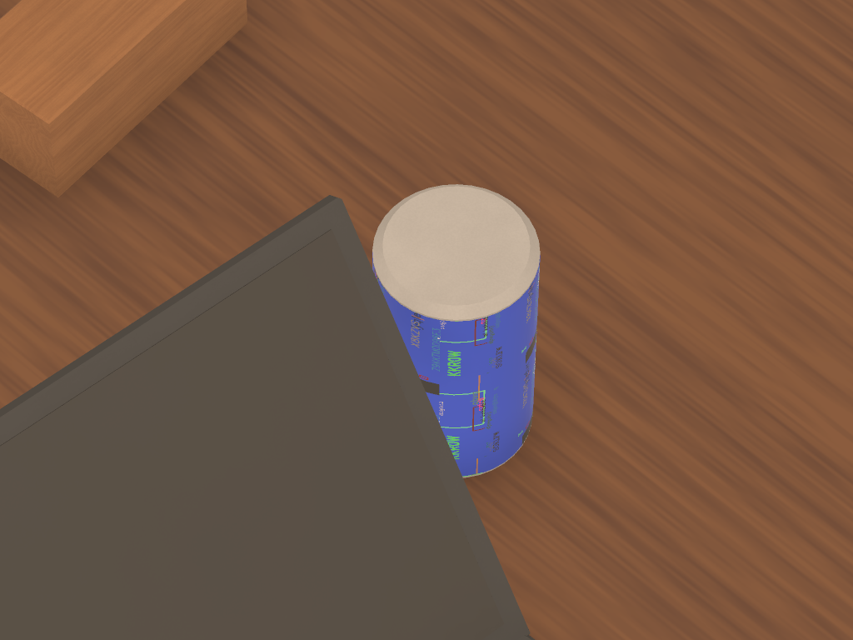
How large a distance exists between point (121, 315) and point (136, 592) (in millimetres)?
229

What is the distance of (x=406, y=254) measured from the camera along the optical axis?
1500 mm

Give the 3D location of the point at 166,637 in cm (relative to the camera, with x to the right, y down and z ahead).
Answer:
(-9.8, 12.0, 143.9)

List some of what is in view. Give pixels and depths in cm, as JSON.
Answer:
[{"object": "can", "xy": [466, 313], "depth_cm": 148.7}]

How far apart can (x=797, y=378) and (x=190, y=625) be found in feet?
1.025

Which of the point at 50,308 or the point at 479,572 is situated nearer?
the point at 479,572

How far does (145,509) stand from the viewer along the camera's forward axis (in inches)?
56.04

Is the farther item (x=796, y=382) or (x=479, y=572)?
(x=796, y=382)

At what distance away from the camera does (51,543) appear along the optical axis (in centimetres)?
140.5

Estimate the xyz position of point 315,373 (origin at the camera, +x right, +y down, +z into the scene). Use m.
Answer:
(-0.042, 0.020, 1.451)

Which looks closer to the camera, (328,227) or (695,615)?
(328,227)

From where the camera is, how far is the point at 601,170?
1.677 metres

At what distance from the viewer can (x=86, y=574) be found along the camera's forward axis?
1416 mm

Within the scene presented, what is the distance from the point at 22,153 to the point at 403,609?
30.0 cm

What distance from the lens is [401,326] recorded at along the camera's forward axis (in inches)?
59.22

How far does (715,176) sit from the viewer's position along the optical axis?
5.498 ft

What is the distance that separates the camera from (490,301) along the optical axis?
1488 mm

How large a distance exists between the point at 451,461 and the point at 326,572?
2.67 inches
